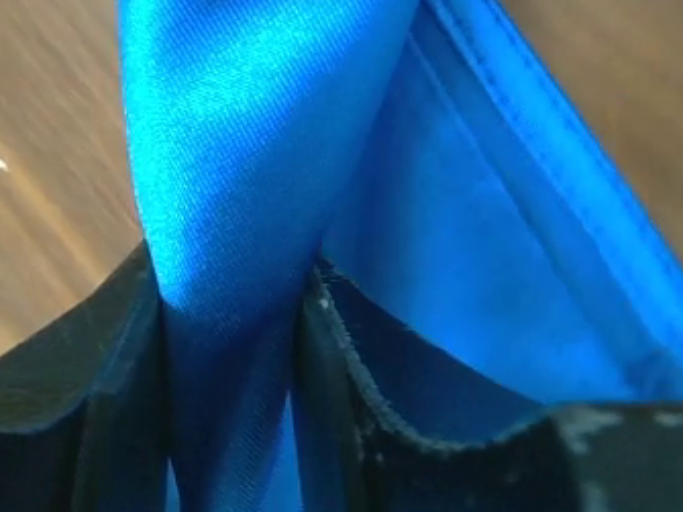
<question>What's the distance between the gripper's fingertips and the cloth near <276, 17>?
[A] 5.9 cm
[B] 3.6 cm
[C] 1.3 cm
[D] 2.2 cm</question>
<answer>A</answer>
